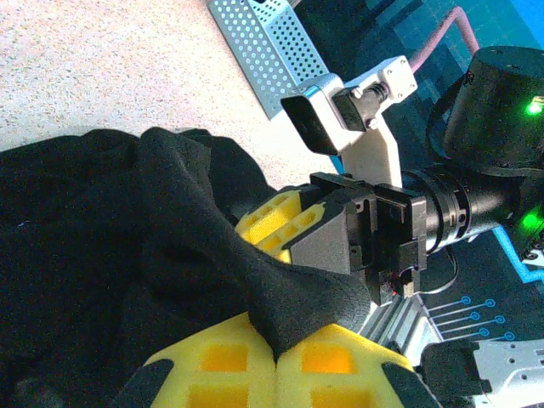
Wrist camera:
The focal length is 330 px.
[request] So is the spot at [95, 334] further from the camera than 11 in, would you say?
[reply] no
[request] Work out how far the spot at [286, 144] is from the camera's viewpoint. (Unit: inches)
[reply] around 24 in
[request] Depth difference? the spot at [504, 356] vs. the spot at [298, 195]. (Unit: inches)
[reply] around 7 in
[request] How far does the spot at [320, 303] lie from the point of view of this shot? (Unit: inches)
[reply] around 3 in
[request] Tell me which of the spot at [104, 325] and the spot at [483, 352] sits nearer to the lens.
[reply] the spot at [104, 325]
